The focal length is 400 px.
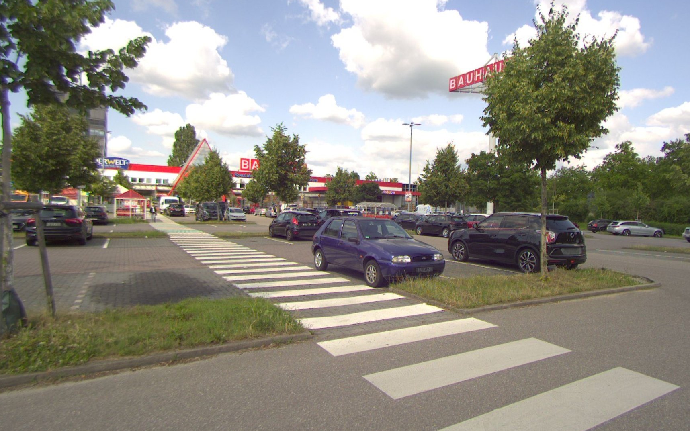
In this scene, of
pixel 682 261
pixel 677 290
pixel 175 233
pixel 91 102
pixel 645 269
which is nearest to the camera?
pixel 91 102

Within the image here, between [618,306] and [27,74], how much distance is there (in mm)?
8583

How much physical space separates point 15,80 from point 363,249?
5.95 meters

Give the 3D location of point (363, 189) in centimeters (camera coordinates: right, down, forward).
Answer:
(316, -413, 6656)

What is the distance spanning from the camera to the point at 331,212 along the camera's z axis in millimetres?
9926

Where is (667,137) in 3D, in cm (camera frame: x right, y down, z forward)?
(4259, -993, 5136)

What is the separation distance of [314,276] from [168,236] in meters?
12.7

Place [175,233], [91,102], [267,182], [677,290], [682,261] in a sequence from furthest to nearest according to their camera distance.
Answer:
[267,182], [175,233], [682,261], [677,290], [91,102]

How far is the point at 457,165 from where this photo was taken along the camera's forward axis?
101 feet

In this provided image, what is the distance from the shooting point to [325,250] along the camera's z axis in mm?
9614

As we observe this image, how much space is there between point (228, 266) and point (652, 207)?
56.0 metres

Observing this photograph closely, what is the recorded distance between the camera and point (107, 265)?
380 inches

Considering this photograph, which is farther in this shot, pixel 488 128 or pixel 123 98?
pixel 488 128

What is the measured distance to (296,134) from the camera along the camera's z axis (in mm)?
22871

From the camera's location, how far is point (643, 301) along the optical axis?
6.81 m

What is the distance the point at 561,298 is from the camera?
6910mm

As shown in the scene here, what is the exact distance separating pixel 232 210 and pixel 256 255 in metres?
30.3

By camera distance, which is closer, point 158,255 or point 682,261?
point 158,255

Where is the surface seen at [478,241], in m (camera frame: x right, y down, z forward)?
(4.08, 0.77, 12.00)

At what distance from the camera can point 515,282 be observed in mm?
7719

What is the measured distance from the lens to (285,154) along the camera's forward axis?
75.9ft

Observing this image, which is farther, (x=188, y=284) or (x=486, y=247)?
(x=486, y=247)

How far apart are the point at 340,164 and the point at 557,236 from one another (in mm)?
36847
